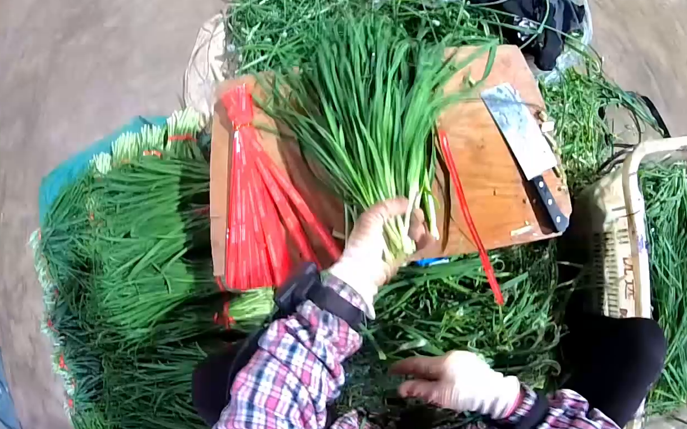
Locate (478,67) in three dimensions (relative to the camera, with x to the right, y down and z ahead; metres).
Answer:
(0.238, -0.258, 0.530)

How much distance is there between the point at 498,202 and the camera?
0.497 meters

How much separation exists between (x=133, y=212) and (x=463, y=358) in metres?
0.721

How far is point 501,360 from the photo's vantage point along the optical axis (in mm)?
466

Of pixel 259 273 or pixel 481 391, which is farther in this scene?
pixel 259 273

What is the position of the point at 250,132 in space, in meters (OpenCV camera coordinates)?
(-0.157, -0.134, 0.545)

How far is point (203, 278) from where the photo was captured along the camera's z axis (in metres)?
0.679

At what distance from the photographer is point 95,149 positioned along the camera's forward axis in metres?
0.909

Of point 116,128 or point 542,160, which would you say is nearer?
point 542,160

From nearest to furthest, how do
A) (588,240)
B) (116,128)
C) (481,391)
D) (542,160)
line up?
(481,391) < (542,160) < (588,240) < (116,128)

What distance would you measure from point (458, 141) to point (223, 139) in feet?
1.312

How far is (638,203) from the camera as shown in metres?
0.391

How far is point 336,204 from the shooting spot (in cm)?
53.5

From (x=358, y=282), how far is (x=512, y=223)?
274 millimetres

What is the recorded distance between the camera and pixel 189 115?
858mm

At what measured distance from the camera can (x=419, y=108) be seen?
455mm

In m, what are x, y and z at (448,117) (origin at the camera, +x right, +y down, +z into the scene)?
(0.172, -0.156, 0.521)

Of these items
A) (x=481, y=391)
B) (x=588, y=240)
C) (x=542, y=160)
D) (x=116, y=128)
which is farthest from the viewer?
(x=116, y=128)

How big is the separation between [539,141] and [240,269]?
0.531 m

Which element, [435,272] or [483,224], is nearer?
[483,224]

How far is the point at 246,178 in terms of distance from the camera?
20.85 inches

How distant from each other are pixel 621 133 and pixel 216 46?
4.169 feet

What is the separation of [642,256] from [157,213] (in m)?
0.943
